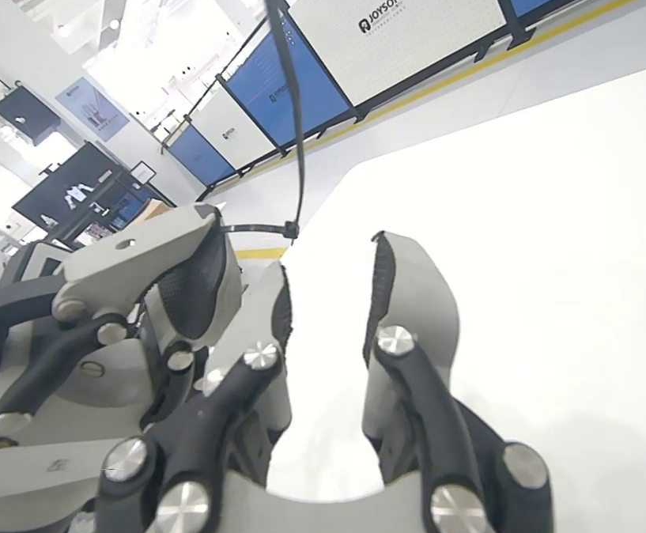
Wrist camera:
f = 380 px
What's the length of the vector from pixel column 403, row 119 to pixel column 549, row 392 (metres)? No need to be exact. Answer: Approximately 2.40 metres.
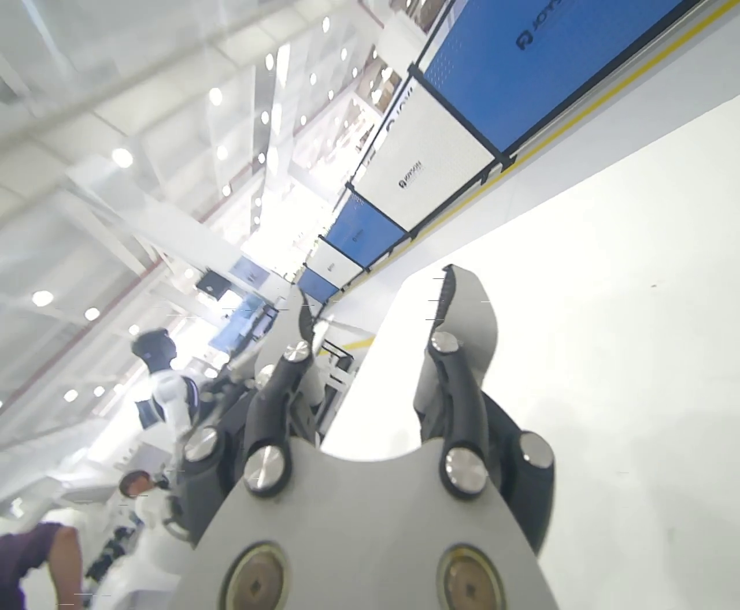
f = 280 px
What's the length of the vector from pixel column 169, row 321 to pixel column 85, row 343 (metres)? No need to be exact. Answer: Approximately 1.66 metres.
